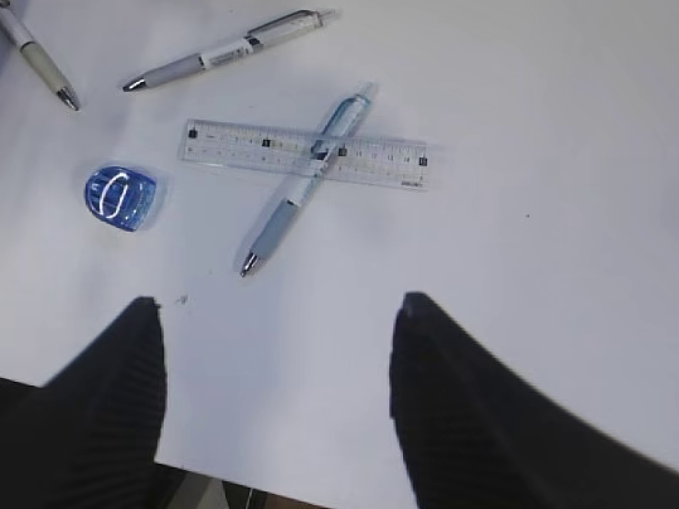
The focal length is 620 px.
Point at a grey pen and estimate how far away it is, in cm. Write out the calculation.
Pixel: (348, 115)
Edge pixels: (242, 274), (369, 84)
Apparent size = √((369 - 242)² + (274 - 84)²) = 229 px
True size ≈ 14.9 cm
Distance from the camera = focal length × true size / apparent size = 620 × 14.9 / 229 = 40.3 cm
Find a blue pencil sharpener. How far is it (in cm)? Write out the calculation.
Pixel: (119, 193)
Edge pixels: (86, 187), (153, 206)
Apparent size = √((153 - 86)² + (206 - 187)²) = 70 px
True size ≈ 4.2 cm
Distance from the camera = focal length × true size / apparent size = 620 × 4.2 / 70 = 37.2 cm
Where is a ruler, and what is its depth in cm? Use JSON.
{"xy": [396, 163], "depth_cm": 39.4}
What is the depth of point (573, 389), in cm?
37.3
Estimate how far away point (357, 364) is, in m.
0.380
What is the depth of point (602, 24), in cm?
40.5
